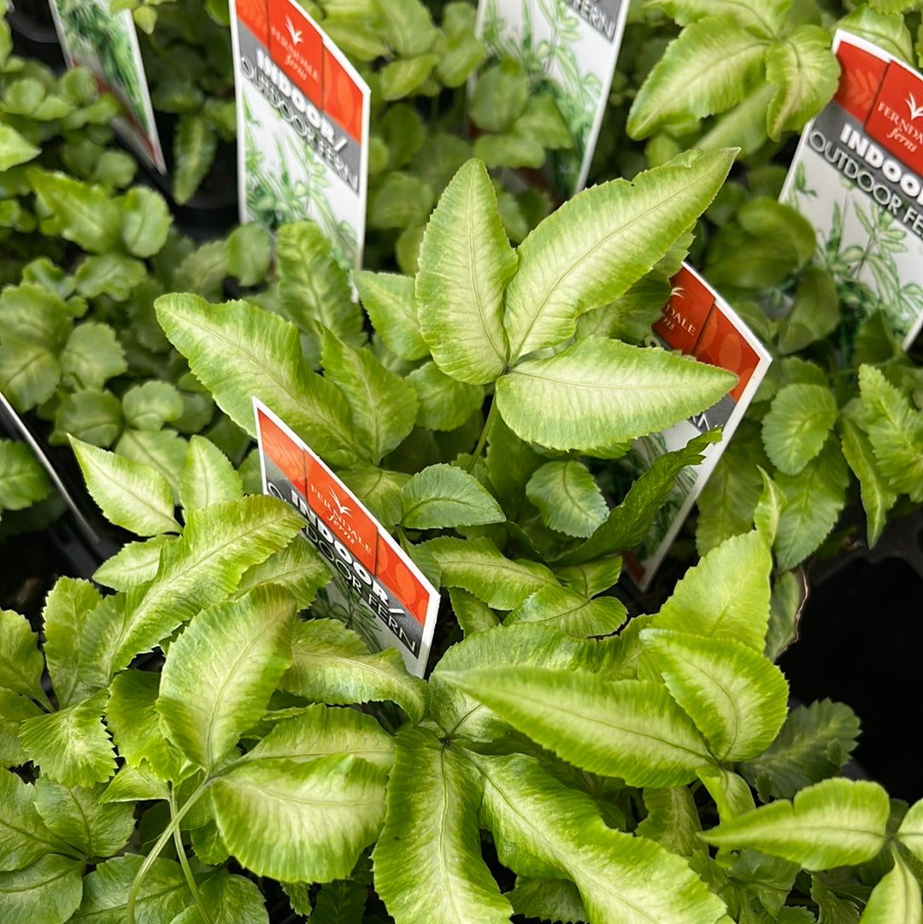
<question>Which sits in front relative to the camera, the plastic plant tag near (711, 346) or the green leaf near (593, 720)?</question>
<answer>the green leaf</answer>
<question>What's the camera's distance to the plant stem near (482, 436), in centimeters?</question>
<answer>53 cm</answer>
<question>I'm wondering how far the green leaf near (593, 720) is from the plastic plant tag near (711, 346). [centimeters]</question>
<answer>16 cm</answer>
